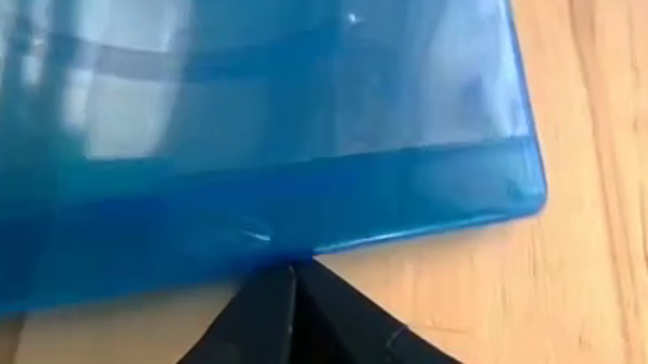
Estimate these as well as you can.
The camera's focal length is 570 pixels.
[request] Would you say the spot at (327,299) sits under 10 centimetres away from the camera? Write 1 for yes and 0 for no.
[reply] 1
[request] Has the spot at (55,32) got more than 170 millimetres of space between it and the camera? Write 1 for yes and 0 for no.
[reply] 0
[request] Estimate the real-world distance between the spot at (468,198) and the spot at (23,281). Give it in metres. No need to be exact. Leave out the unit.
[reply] 0.08
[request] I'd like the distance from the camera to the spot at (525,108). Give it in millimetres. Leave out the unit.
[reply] 123
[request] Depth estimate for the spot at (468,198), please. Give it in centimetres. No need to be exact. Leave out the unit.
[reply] 11
